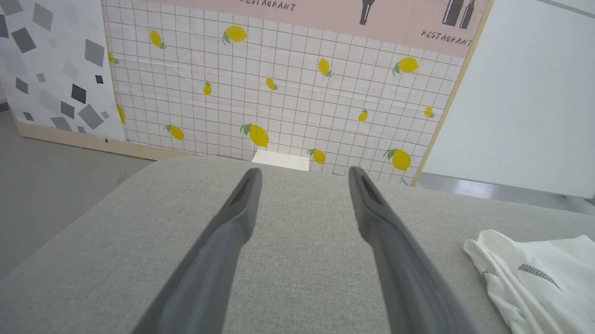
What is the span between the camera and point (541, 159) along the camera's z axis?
1079 millimetres

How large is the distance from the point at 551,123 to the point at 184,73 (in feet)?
5.275

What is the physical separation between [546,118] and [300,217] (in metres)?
1.355

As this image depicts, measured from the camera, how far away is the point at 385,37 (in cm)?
74.1

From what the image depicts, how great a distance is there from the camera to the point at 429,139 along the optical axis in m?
0.882

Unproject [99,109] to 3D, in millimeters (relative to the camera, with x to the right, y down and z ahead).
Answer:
(-801, -200, 907)

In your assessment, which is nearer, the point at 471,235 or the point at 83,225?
the point at 83,225

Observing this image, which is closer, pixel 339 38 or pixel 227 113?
pixel 339 38

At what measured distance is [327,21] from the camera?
2.392 feet

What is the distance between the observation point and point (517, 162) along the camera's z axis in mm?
1095

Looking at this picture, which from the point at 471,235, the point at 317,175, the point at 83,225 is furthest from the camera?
the point at 317,175

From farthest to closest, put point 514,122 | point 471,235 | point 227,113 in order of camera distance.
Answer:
1. point 514,122
2. point 227,113
3. point 471,235

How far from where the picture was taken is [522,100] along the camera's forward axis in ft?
3.151

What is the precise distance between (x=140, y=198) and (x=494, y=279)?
0.440 metres

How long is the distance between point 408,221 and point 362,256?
11.2 centimetres

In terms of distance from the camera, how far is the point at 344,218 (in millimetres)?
313

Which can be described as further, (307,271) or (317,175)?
(317,175)

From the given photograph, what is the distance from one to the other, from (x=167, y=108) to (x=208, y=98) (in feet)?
0.595

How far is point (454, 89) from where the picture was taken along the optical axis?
31.27 inches

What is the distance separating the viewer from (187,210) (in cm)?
29.4

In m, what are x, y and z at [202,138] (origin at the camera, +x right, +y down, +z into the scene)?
(-0.388, -0.084, 0.945)

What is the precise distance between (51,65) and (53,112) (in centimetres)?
21.2

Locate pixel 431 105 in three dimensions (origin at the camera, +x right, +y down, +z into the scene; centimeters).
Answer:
(49.3, -19.3, 82.6)
